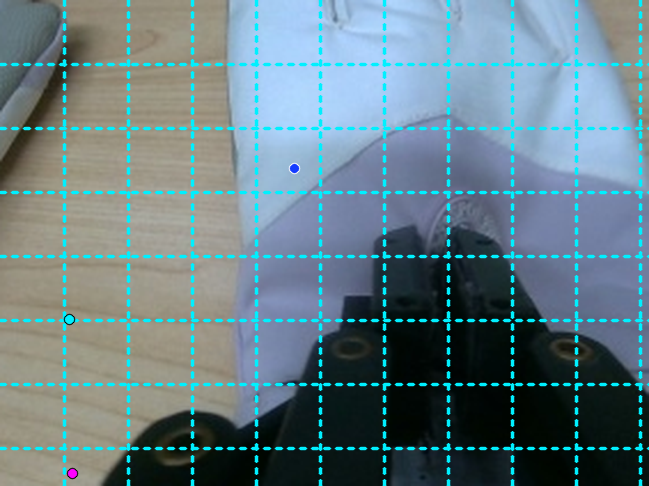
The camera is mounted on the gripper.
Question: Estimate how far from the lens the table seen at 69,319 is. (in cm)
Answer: Roughly 15.5cm from the viewpoint.

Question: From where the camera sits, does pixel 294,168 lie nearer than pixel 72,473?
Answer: yes

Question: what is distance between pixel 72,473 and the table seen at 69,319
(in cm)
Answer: Just about 4.3cm.

